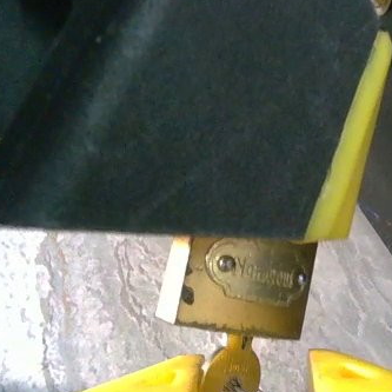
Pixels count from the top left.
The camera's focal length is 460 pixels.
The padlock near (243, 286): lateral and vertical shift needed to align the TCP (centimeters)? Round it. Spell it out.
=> left: zero centimetres, up: two centimetres
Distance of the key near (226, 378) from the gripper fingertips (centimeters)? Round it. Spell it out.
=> one centimetre
